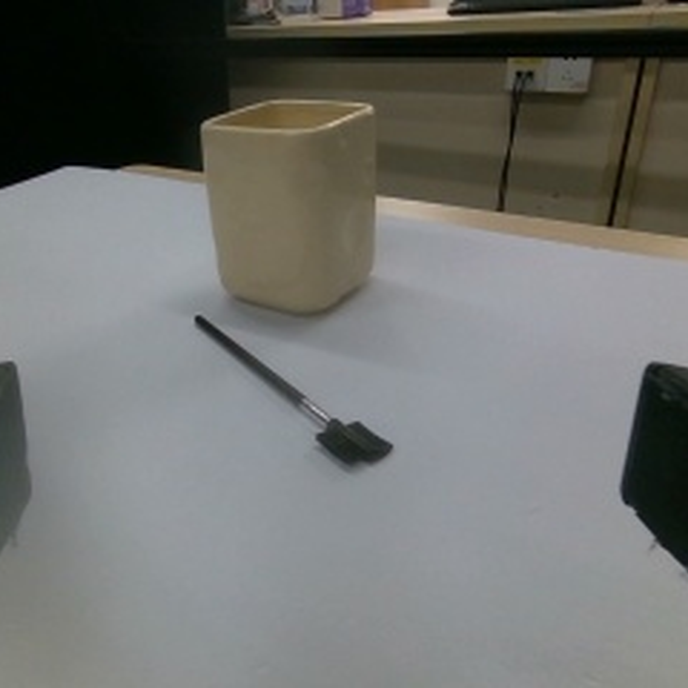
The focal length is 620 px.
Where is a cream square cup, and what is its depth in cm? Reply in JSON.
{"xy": [290, 202], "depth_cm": 33.4}
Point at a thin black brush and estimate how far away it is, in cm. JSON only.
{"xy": [288, 391], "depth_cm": 30.5}
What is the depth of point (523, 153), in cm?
145.6
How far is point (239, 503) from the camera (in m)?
0.246
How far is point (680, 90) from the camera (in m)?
1.237
